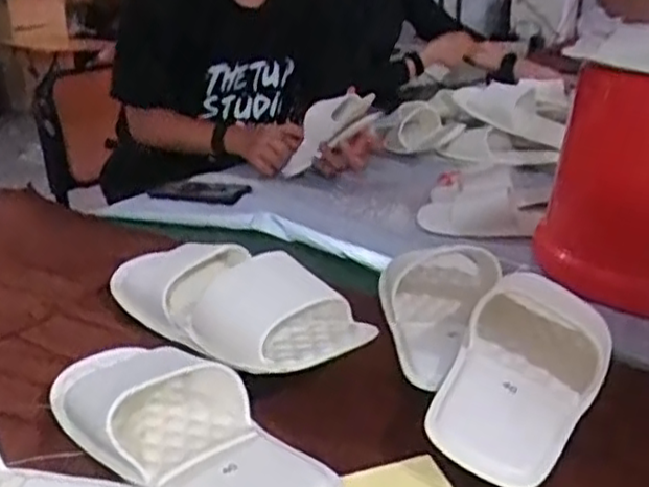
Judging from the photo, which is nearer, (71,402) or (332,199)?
(71,402)

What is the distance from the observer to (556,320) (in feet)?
1.89

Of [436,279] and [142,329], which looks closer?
[142,329]

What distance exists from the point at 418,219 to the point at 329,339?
576mm

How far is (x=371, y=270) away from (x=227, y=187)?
43.4 centimetres

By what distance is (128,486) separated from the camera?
1.403 ft

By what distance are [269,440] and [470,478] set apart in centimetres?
12.4

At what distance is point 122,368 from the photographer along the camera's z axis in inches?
20.95

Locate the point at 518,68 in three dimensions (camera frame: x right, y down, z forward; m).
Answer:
(0.497, -0.448, 1.924)

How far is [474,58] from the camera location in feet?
6.53

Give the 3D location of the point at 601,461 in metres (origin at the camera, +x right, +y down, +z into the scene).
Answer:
(0.167, 0.132, 0.455)

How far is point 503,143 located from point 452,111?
6.14 inches

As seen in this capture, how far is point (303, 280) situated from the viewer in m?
0.58

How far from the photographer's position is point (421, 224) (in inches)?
42.79

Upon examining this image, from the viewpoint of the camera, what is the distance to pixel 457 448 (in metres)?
0.44

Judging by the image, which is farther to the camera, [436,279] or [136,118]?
[136,118]

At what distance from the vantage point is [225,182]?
1.30m

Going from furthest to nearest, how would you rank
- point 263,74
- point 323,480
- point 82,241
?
1. point 263,74
2. point 82,241
3. point 323,480

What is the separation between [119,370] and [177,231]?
0.58 meters

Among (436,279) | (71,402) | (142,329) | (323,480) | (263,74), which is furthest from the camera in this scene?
(263,74)

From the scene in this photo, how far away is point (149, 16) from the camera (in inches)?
56.99

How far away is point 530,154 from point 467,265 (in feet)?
2.36

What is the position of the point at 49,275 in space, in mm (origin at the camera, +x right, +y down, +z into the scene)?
(-262, 30, 708)
